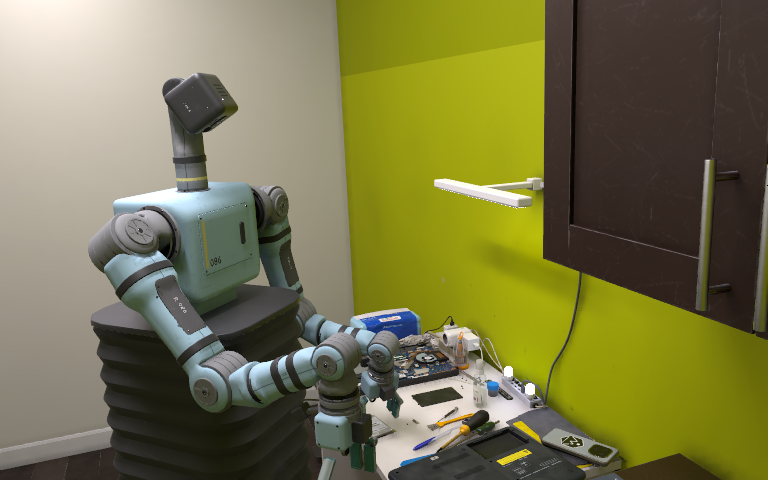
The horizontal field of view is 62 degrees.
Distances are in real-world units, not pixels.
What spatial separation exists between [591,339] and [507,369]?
0.352 m

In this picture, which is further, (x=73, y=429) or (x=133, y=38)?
(x=73, y=429)

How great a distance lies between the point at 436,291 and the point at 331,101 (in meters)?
1.276

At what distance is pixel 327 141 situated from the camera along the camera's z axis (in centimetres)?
317.7

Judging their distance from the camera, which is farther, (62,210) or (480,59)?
(62,210)

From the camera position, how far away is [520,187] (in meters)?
1.605

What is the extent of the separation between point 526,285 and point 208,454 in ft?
3.120

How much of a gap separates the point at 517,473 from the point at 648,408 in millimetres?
314

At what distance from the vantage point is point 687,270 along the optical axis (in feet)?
2.534

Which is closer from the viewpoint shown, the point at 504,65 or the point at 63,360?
the point at 504,65

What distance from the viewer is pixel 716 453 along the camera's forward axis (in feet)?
3.930

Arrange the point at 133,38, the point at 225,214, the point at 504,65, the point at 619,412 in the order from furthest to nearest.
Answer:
1. the point at 133,38
2. the point at 504,65
3. the point at 619,412
4. the point at 225,214

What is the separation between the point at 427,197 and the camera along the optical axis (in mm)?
2317

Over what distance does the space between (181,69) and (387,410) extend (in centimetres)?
193.1

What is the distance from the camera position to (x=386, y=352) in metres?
1.461

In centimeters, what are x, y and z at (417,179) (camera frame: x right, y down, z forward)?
(12.6, -22.8, 238.4)

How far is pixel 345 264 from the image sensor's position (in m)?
3.332

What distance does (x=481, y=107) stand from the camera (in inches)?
73.75

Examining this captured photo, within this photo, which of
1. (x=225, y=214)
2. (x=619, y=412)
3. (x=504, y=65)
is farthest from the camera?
(x=504, y=65)

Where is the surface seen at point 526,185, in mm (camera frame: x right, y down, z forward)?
(362, -139, 1610)

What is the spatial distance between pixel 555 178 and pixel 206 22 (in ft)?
7.676

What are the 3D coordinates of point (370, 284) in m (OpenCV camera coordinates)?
(-0.066, 0.216, 3.074)

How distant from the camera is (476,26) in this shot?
1.846 meters
